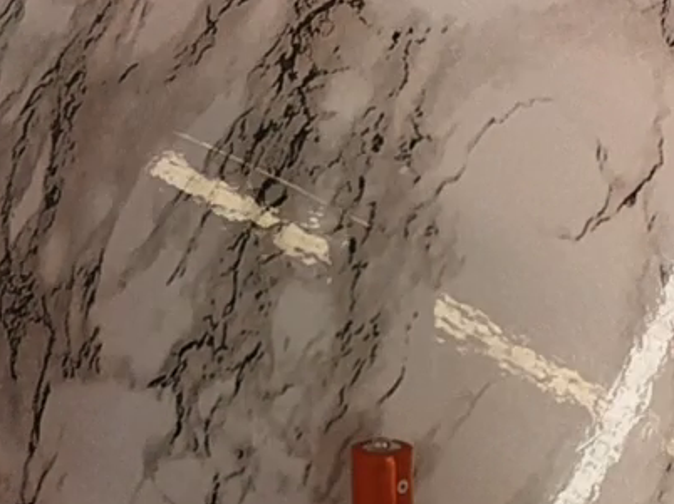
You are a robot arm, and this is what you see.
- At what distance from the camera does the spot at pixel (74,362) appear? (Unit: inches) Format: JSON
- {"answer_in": 4.1}
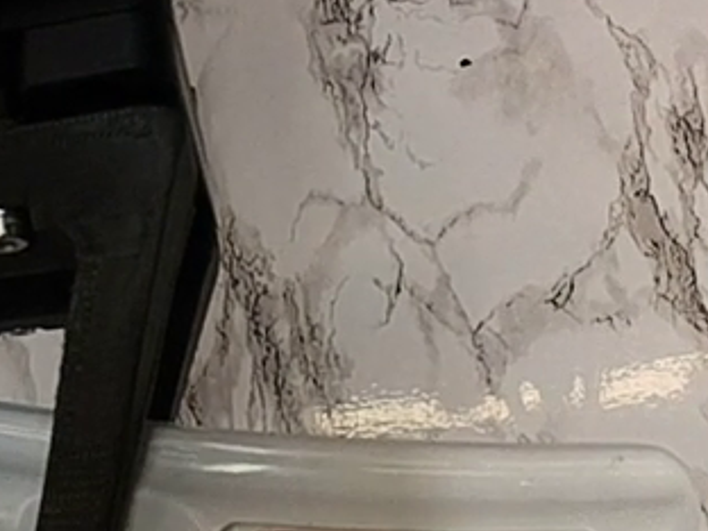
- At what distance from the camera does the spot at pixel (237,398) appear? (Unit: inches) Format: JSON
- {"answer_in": 13.5}
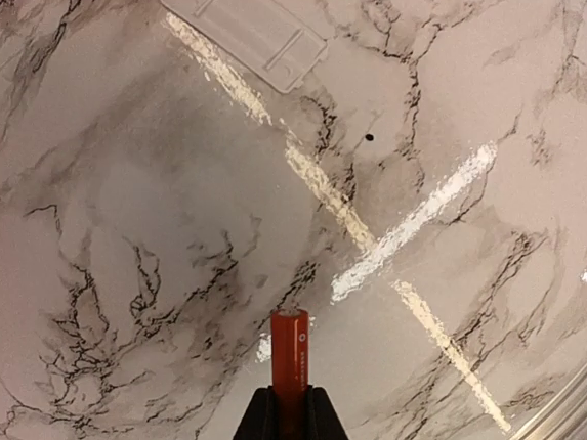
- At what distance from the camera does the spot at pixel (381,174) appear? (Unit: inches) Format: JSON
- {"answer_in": 4.5}
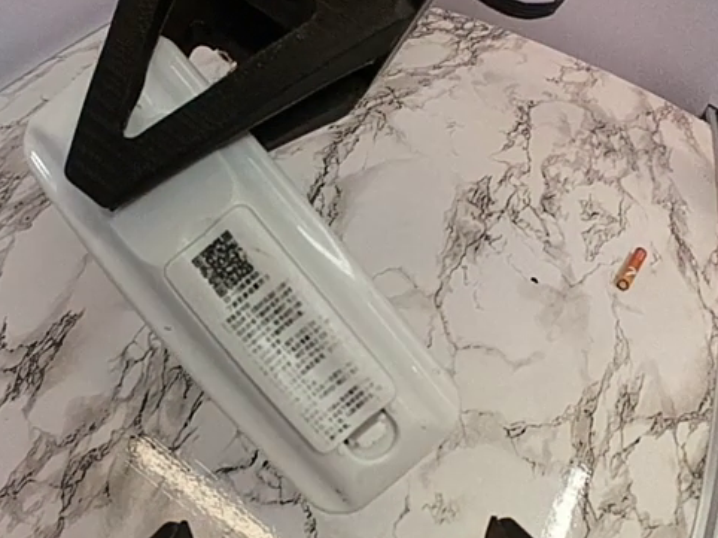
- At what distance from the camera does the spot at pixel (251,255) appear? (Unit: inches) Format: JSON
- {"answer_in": 4.2}
